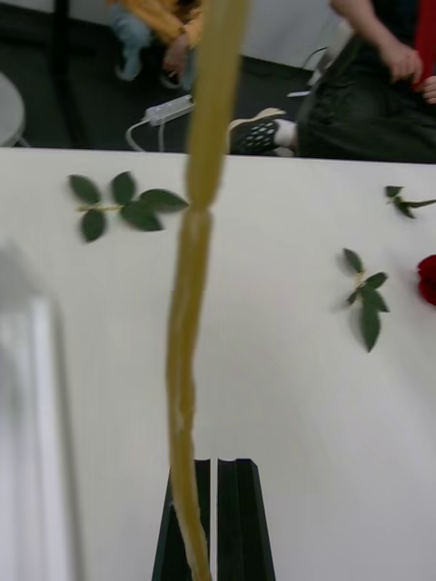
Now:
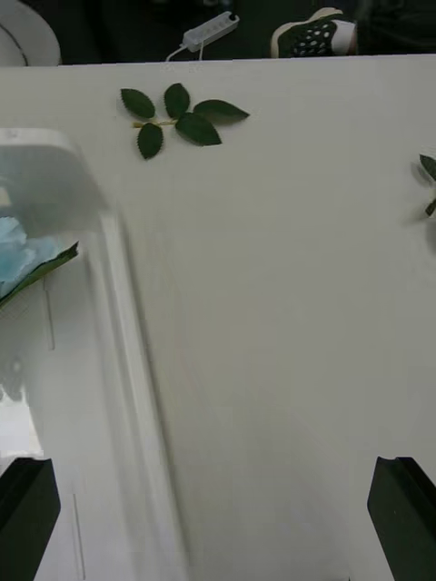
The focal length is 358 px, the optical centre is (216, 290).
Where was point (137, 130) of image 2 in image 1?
[82, 214]
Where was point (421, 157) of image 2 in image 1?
[346, 251]
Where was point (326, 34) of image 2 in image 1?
[270, 131]
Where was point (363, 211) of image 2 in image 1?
[293, 299]
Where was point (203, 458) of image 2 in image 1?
[118, 562]
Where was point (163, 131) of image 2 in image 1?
[107, 215]
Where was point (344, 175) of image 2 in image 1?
[276, 264]
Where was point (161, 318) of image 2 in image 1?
[87, 404]
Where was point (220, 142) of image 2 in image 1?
[161, 228]
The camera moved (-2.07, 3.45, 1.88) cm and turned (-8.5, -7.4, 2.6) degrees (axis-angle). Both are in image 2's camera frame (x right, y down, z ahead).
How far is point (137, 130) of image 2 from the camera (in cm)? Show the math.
Match in image 1: (82, 214)
Lens distortion: small
With the camera's turn undone = (82, 214) rotated by (8.5, 7.4, -2.6) degrees = (124, 166)
Parallax in y = 166 − 130 = 36 px
Pixels from centre = 166 − 290 = -124 px
Depth = (focal length × move down − pixels from centre × move ahead) ÷ parallax = (358 × 3.45 − (-124) × 1.88) ÷ 36 = (1235.1 − (-233.12)) ÷ 36 = 1468.22 ÷ 36 = 40.8 cm
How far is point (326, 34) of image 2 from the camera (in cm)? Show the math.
Match in image 1: (270, 131)
Lens distortion: too large to triangulate
Depth ≈ 88.3 cm
